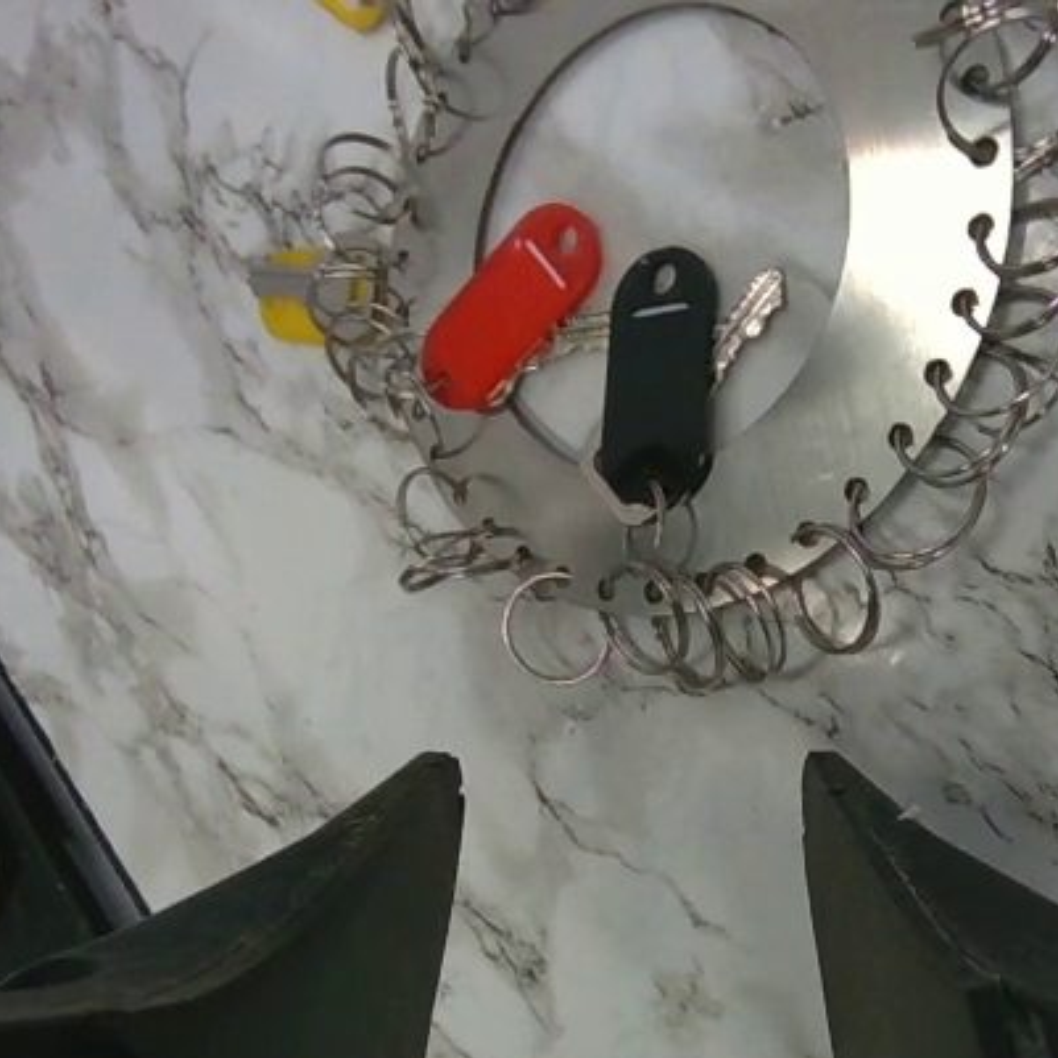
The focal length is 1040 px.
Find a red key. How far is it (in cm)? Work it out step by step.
Pixel: (542, 270)
Edge pixels: (435, 393), (588, 219)
Size in the image = √((588 - 435)² + (393 - 219)²) = 232 px
True size ≈ 4.8 cm
Depth = focal length · true size / size in the image = 1040 · 4.8 / 232 = 21.5 cm
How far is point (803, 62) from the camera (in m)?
0.179
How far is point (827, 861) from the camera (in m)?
0.125
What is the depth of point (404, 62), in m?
0.230
